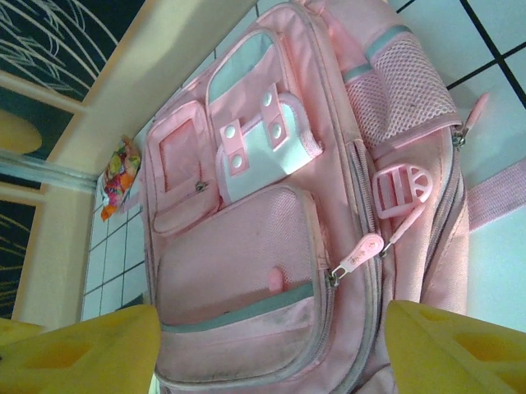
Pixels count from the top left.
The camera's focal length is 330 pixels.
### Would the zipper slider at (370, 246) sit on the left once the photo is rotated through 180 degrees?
yes

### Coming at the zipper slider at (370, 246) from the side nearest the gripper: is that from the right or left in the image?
left

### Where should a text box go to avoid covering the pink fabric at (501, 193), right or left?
left

